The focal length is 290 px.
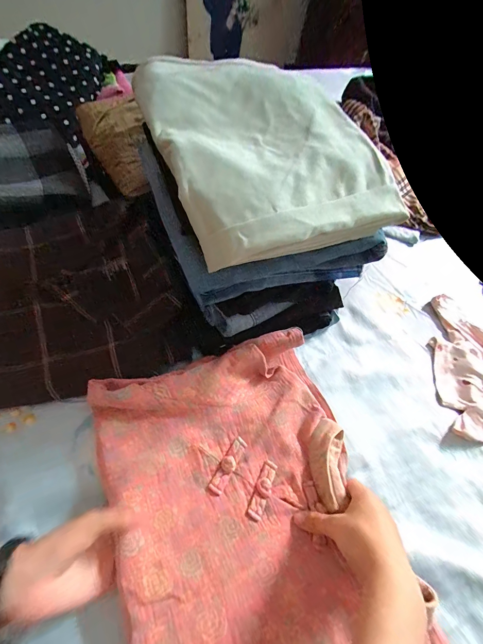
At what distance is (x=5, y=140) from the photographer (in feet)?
1.63

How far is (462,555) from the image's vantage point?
0.34 meters

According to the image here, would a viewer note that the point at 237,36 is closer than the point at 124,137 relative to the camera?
No

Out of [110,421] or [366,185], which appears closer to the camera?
[366,185]

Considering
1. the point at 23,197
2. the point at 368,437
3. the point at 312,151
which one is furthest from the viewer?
the point at 23,197

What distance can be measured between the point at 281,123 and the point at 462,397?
0.46 meters

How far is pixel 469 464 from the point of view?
40.2 cm

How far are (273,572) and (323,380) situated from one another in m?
0.23

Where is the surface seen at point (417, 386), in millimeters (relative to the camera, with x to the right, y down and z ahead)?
(273, 99, 453)

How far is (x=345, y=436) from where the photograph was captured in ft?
1.28

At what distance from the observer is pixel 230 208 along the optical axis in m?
0.26

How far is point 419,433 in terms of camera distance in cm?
41.0

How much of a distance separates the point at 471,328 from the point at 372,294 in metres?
0.17

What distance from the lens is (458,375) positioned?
46.3 centimetres

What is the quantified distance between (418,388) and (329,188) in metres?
0.34

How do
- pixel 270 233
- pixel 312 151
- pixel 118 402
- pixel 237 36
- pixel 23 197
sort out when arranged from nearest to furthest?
pixel 270 233 < pixel 312 151 < pixel 118 402 < pixel 23 197 < pixel 237 36

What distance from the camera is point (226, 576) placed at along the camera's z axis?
293 millimetres

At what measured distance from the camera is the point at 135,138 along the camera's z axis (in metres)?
0.46

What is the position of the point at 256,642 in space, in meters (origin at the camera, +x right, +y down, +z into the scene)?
(0.014, 0.296, 0.271)

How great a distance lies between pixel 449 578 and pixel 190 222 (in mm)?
476

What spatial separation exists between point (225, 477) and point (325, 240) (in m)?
0.29

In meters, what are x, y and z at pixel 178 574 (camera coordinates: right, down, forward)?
(-0.061, 0.245, 0.285)

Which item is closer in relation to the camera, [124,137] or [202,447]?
[202,447]
